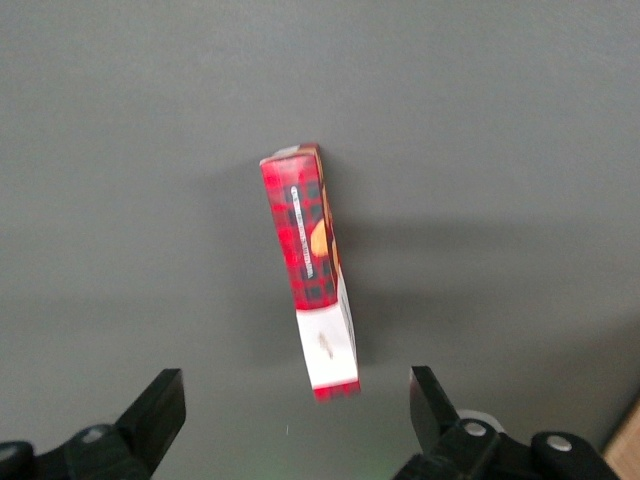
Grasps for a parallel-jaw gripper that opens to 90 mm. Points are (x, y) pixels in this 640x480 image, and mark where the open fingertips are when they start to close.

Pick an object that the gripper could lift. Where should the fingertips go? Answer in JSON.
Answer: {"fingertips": [[282, 285], [346, 273]]}

